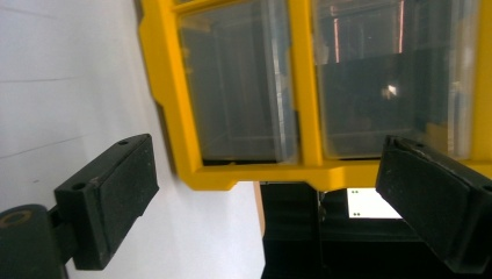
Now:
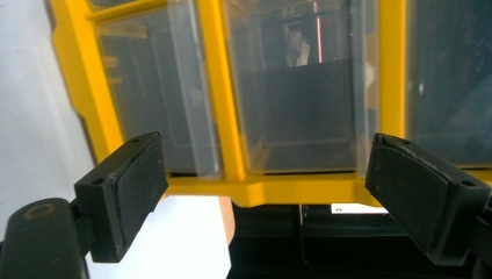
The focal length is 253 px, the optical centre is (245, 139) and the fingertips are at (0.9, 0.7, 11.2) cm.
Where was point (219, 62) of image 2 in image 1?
[305, 49]
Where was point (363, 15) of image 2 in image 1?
[458, 0]
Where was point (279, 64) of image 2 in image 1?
[352, 53]
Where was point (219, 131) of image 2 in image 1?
[300, 118]
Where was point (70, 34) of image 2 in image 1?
[157, 25]
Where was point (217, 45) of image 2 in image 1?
[304, 33]
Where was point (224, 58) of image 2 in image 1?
[309, 46]
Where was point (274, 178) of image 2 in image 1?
[353, 163]
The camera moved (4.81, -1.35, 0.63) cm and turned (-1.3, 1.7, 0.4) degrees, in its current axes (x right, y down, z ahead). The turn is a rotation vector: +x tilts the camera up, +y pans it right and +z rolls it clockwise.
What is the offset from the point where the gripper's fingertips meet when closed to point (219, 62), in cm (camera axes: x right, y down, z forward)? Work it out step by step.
Same point in image 1: (305, 49)
Lens distortion: small
With the camera's turn undone = (305, 49) rotated by (1.3, -1.7, -0.4) degrees = (297, 43)
Disparity in x = 297 - 219 = 78 px
Pixels from centre = 297 - 245 = 52 px
Depth = (focal length × move right - pixels from centre × move ahead) / disparity = (253 × 4.81 - 52 × 0.63) / 78 = (1216.93 - 32.76) / 78 = 1184.17 / 78 = 15.2 cm
Right of the camera = (x - centre x) × depth / focal length = (219 - 245) × 15.2 / 253 = -1.6 cm
Down from the camera = (y - centre y) × depth / focal length = (62 - 139) × 15.2 / 253 = -4.6 cm
Offset = (right, down, depth) - fingertips = (-1.6, -4.6, 15.2) - (0.9, 0.7, 11.2) = (-2.5, -5.3, 4.0) cm
Would closing now pinch that exact spot? no
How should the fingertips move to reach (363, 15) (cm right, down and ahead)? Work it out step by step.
Same point in image 1: (458, 0)
Lens distortion: small
With the camera's turn undone = (458, 0) rotated by (1.3, -1.7, -0.4) degrees = (447, -6)
Disparity in x = 447 - 363 = 84 px
Pixels from centre = 447 - 245 = 202 px
Depth = (focal length × move right - pixels from centre × move ahead) / disparity = (253 × 4.81 - 202 × 0.63) / 84 = (1216.93 - 127.26) / 84 = 1089.67 / 84 = 13.0 cm
Right of the camera = (x - centre x) × depth / focal length = (363 - 245) × 13.0 / 253 = 6.1 cm
Down from the camera = (y - centre y) × depth / focal length = (15 - 139) × 13.0 / 253 = -6.4 cm
Offset = (right, down, depth) - fingertips = (6.1, -6.4, 13.0) - (0.9, 0.7, 11.2) = (5.2, -7.1, 1.8) cm
Would closing now pinch that exact spot? no
